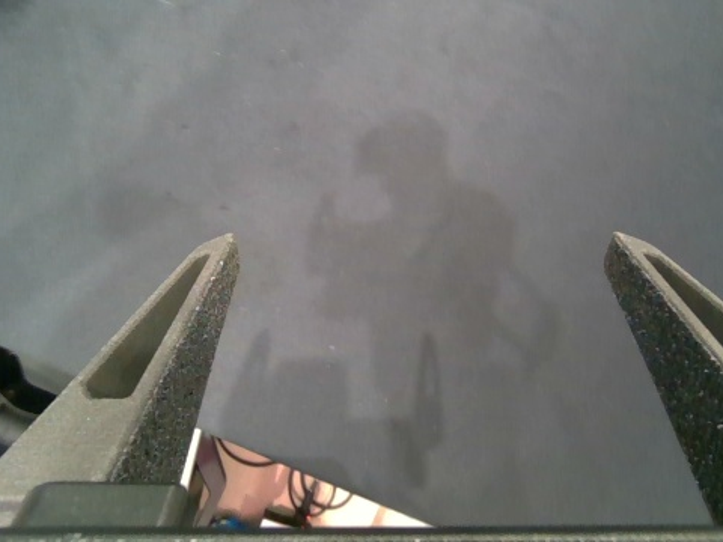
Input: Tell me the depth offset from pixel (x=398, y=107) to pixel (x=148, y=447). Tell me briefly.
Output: Estimated -24.7 cm.
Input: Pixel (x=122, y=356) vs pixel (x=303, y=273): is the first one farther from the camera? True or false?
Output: false
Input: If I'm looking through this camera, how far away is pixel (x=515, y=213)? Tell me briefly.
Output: Pixel (x=515, y=213) sits about 32.5 cm away.
